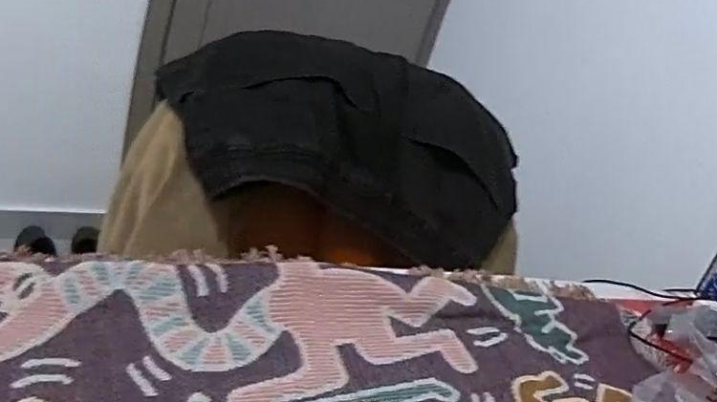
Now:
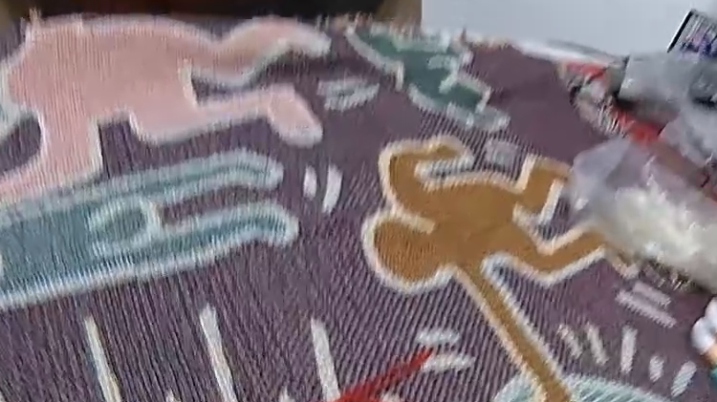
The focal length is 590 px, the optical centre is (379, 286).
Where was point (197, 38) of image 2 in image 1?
[393, 288]
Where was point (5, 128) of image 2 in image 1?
[271, 338]
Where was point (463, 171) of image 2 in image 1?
[562, 395]
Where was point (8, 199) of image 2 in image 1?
[292, 394]
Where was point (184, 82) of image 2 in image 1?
[385, 319]
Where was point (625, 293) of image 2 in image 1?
out of view
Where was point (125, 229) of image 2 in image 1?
out of view
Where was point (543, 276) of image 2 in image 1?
out of view
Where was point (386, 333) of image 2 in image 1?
out of view
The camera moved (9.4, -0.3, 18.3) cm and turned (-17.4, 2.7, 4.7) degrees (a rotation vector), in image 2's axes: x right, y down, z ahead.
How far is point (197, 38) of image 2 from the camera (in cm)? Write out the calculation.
In image 1: (393, 288)
Lens distortion: too large to triangulate
Depth ≈ 33.2 cm
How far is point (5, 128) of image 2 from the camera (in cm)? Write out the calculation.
In image 1: (271, 338)
Lens distortion: too large to triangulate
Depth ≈ 26.6 cm
